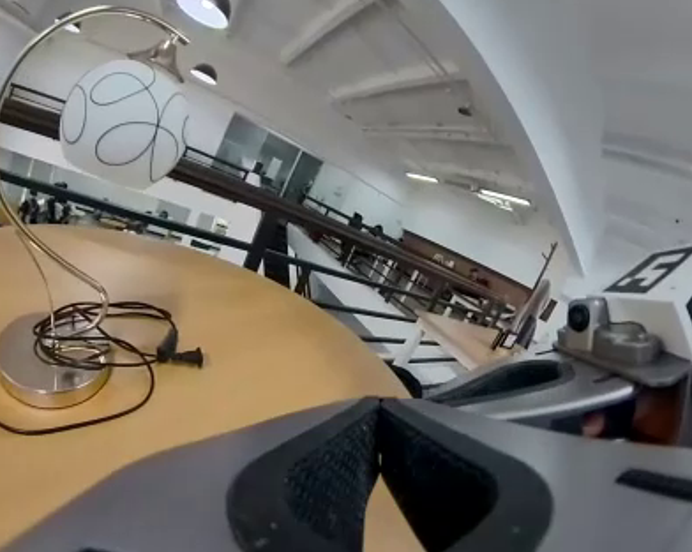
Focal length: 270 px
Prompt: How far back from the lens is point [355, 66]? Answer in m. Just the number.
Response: 4.01

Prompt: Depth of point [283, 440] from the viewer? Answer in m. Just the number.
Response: 0.07

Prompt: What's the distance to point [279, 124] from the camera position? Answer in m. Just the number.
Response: 5.32

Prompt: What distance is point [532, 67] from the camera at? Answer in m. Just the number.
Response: 1.33

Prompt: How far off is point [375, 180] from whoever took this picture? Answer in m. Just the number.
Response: 6.09

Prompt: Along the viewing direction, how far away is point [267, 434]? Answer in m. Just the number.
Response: 0.08

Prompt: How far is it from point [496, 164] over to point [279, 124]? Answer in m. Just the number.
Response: 4.63

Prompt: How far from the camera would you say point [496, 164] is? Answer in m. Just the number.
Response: 4.47

